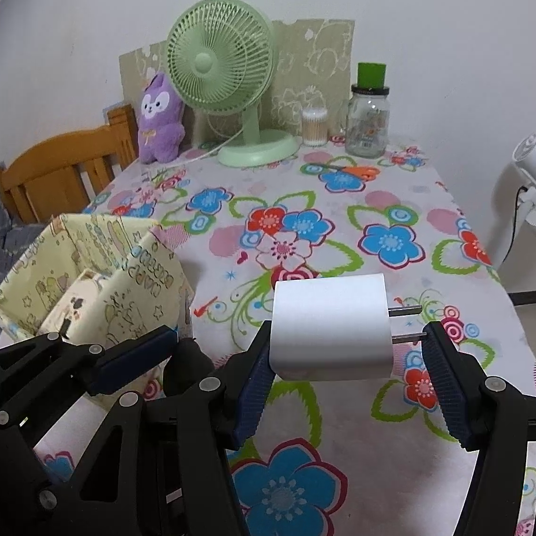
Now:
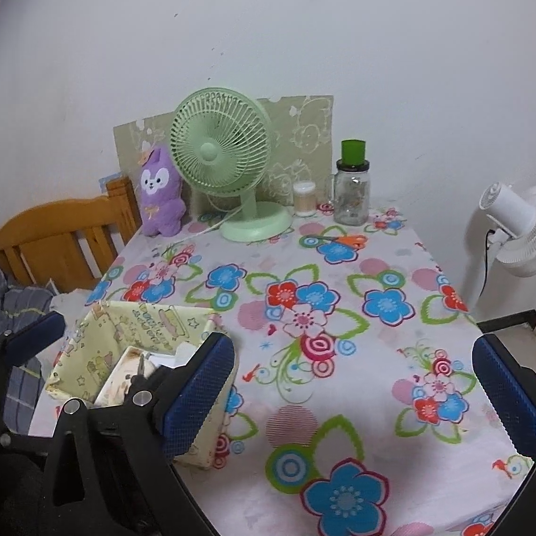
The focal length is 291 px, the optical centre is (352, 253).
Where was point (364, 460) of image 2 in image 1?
[319, 444]
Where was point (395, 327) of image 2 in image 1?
[397, 270]
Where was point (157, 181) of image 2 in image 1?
[156, 104]
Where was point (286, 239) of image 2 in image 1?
[286, 166]
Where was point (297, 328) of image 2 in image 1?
[273, 259]
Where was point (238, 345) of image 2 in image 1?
[198, 274]
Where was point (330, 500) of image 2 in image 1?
[263, 493]
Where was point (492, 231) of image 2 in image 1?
[525, 188]
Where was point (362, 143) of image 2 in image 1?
[382, 67]
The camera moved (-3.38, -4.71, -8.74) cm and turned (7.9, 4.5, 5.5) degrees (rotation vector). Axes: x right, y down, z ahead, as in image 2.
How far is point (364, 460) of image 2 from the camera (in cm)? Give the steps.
Match in image 1: (319, 444)
Lens distortion: too large to triangulate
Depth: about 24.1 cm
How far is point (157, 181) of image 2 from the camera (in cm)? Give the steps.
Match in image 1: (156, 104)
Lens distortion: too large to triangulate
Depth: about 55.7 cm
